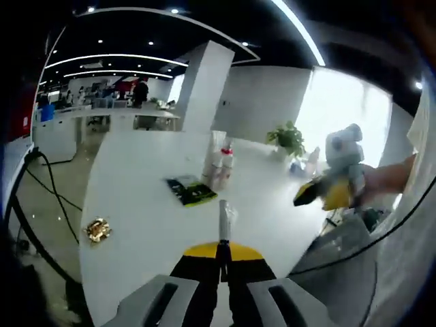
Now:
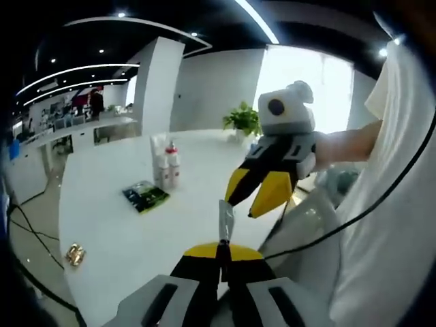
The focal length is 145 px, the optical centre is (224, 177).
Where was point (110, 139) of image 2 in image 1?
[150, 129]
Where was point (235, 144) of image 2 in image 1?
[277, 159]
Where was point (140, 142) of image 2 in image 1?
[186, 137]
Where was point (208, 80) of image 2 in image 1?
[254, 92]
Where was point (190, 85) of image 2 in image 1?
[236, 94]
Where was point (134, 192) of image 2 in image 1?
[179, 183]
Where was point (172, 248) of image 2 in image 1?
hidden
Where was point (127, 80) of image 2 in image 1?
[172, 77]
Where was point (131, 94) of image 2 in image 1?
[175, 91]
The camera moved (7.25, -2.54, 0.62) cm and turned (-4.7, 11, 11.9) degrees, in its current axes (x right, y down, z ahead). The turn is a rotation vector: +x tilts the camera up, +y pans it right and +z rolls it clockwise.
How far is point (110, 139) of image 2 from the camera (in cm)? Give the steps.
Match in image 1: (150, 129)
Lens distortion: too large to triangulate
Depth by eye ≈ 237.1 cm
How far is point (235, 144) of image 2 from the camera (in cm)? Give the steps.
Match in image 1: (277, 159)
Lens distortion: small
Corrected for the turn = (277, 159) rotated by (4.7, -11, -11.9) degrees = (242, 140)
Shift in x = 242 - 235 = 7 px, too small to triangulate
Depth by eye ≈ 119.8 cm
